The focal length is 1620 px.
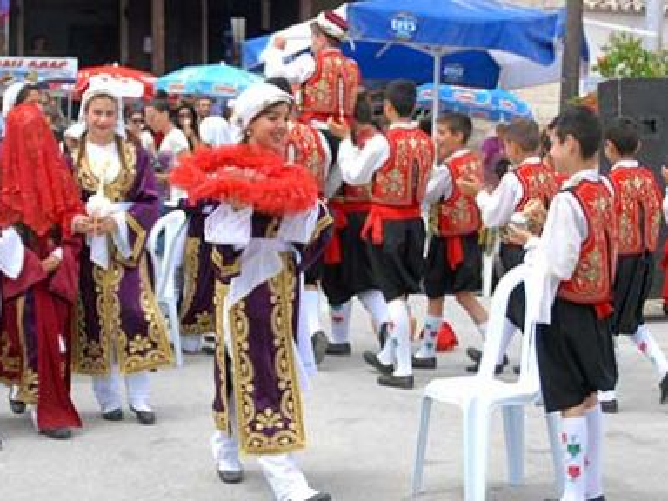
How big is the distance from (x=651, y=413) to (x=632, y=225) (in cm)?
119

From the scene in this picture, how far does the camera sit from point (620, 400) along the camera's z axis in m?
8.79

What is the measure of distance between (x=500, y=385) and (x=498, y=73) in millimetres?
11330

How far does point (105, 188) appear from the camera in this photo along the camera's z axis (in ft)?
25.8

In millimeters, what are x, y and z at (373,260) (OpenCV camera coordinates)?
(226, 55, 9372)

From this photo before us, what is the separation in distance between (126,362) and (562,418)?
2.56 meters

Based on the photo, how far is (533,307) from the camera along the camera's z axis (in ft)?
20.2

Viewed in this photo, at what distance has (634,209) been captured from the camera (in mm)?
7825

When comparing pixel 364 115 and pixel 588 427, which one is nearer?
pixel 588 427

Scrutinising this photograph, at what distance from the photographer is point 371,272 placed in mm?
9544

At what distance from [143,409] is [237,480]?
137 centimetres

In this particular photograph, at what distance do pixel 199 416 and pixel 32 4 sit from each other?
1776 cm

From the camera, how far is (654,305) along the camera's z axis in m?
12.6

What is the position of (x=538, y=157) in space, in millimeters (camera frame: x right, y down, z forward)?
(1121, -511, 8902)

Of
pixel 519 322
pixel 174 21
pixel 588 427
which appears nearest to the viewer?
pixel 588 427

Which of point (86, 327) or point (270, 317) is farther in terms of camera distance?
point (86, 327)

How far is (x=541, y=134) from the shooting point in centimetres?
917

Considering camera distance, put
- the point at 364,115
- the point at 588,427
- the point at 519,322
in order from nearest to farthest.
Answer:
the point at 588,427, the point at 519,322, the point at 364,115

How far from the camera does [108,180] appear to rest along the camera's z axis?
25.8ft

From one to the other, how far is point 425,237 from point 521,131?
0.99m

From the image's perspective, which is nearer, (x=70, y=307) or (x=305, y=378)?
(x=305, y=378)

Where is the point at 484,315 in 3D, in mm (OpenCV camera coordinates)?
(891, 386, 9602)

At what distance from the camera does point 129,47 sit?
2517 centimetres
